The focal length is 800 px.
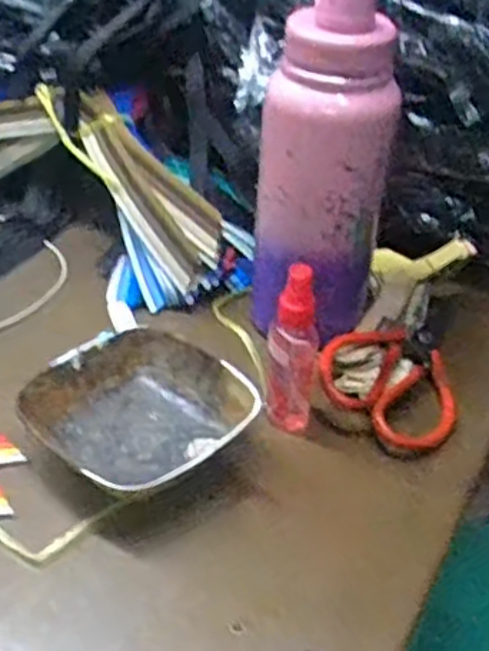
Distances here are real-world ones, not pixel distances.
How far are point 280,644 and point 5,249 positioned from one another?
441 mm

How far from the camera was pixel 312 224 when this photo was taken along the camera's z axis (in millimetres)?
557

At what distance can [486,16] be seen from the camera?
0.602m

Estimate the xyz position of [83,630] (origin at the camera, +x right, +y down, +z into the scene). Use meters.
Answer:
(-0.085, 0.162, 0.416)

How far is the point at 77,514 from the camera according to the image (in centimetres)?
47.7

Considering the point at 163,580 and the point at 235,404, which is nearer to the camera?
the point at 163,580

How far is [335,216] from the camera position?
1.821ft

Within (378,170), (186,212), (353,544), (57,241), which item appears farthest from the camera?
(57,241)

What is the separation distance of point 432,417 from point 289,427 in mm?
101

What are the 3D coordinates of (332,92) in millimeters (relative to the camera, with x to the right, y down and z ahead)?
(56, -150, 519)

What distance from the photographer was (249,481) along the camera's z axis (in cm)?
50.9

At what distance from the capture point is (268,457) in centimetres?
52.8

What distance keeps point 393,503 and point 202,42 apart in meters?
0.476

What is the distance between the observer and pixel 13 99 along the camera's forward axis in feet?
2.454

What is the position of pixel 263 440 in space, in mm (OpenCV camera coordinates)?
(13, 78, 539)

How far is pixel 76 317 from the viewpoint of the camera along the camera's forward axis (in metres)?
0.641

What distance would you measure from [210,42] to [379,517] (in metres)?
0.481

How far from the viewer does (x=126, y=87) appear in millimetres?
717

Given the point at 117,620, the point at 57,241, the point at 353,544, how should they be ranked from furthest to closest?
the point at 57,241
the point at 353,544
the point at 117,620

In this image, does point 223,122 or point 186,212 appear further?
point 223,122

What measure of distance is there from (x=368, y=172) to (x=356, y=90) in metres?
0.054

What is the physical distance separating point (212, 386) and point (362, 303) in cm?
16.1

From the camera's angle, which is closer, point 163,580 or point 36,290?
point 163,580
